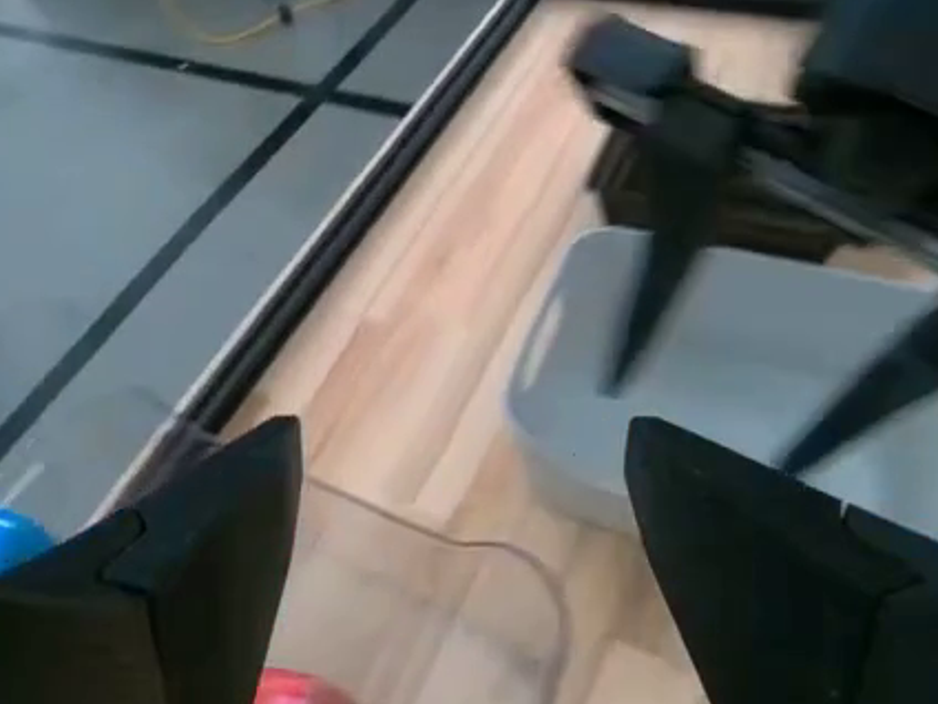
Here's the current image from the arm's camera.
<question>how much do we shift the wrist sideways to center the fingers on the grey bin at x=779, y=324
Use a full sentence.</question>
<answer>The TCP must translate sideways to align with the grey bin, by 7.4 inches to the right.</answer>
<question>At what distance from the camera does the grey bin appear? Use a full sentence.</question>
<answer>The distance from the camera to the grey bin comes out to 14.9 inches.</answer>
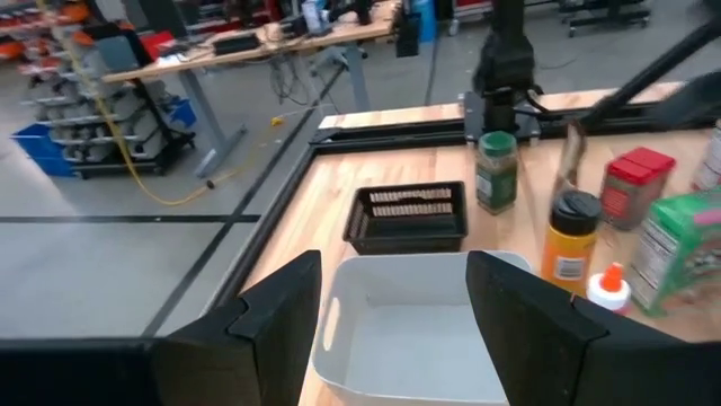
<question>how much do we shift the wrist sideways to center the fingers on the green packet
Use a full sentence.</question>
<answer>The TCP must translate sideways to align with the green packet, by 10.5 inches to the right.</answer>
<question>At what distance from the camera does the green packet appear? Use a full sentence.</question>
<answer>The distance from the camera to the green packet comes out to 12.8 inches.</answer>
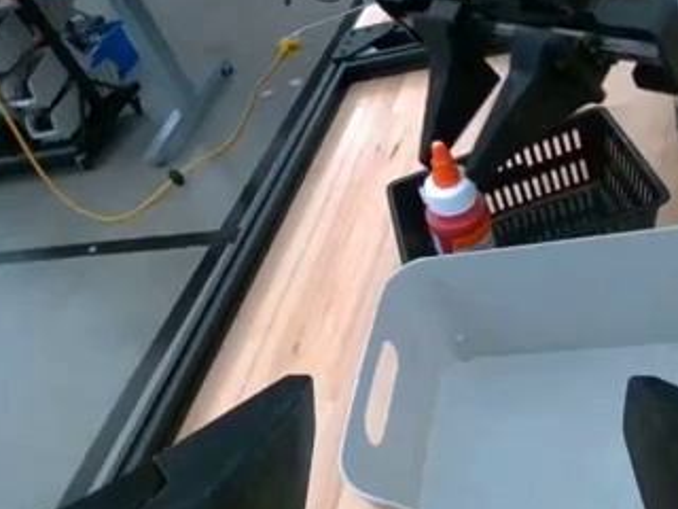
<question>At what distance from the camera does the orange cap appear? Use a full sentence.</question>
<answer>The distance from the camera to the orange cap comes out to 14.2 inches.</answer>
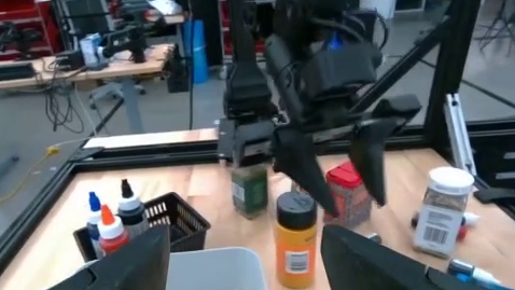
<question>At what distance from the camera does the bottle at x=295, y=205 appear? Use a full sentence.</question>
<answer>The distance from the camera to the bottle at x=295, y=205 comes out to 14.6 inches.</answer>
